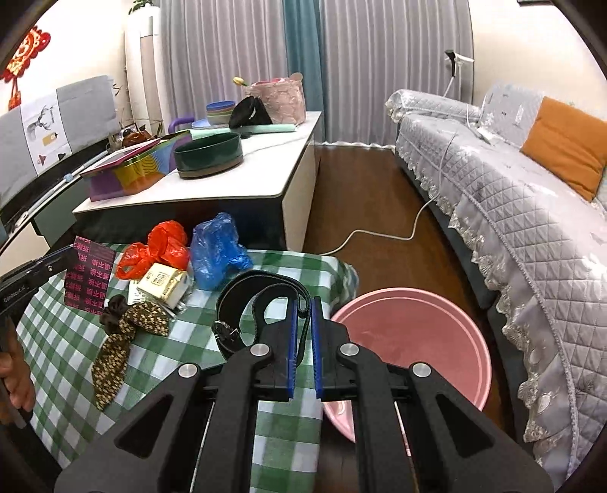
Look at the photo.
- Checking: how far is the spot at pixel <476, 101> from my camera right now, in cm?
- 132 centimeters.
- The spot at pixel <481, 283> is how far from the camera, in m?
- 0.53 meters.
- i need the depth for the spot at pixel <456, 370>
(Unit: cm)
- 28 centimeters.
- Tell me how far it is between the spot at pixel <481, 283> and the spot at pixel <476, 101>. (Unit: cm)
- 193 centimeters.
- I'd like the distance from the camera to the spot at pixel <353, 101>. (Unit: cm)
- 176 centimeters.
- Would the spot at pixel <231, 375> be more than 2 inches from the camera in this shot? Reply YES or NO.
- YES.
